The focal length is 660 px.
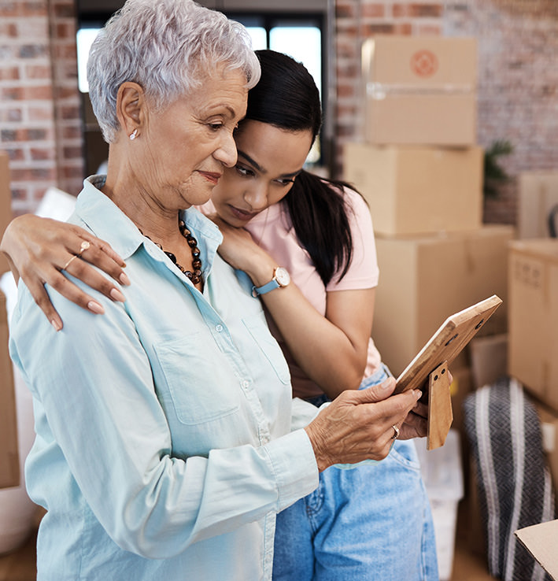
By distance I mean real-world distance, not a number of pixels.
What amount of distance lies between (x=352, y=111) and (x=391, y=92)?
1.76ft

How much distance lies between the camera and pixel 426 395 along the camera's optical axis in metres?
1.15

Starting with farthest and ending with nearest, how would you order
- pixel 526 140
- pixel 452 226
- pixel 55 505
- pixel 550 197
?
pixel 526 140 > pixel 550 197 > pixel 452 226 > pixel 55 505

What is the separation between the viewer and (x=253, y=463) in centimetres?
92

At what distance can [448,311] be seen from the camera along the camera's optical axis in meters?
2.52

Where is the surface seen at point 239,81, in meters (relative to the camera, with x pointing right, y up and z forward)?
(-0.06, 0.31, 1.00)

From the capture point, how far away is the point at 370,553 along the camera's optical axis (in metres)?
1.23

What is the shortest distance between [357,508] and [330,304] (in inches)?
15.9

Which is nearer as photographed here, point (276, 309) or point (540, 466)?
point (276, 309)

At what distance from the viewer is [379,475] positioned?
1.30 meters

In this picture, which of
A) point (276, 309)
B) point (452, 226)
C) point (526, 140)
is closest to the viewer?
point (276, 309)

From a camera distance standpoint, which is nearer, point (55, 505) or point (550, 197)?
point (55, 505)

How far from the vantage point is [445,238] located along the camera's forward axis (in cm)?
251

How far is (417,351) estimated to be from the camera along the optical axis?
2.40 metres

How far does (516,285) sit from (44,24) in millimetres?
2167

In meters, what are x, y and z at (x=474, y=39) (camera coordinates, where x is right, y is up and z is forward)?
(0.73, 0.94, 2.49)

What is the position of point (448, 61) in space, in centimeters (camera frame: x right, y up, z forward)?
(63, 85, 248)

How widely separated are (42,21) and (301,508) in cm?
237

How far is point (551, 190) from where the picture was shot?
3178mm

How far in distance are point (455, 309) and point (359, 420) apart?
166cm

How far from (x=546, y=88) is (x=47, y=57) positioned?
3.01m

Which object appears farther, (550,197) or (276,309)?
(550,197)

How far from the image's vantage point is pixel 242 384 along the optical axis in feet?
3.35
